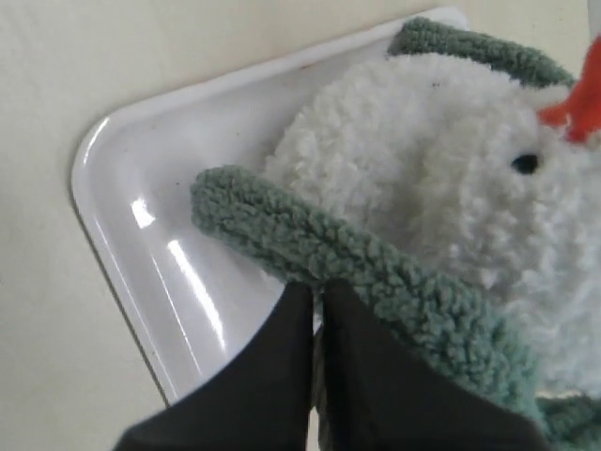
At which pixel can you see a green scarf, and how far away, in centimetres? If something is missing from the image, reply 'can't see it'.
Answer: x=376, y=272, 13 centimeters
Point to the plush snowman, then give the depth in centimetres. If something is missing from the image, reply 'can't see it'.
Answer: x=441, y=161, 15 centimeters
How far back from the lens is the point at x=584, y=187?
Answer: 12 centimeters
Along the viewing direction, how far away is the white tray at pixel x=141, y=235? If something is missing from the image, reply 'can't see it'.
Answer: 22 centimeters
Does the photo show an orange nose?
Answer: Yes
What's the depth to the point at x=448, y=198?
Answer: 14 centimeters
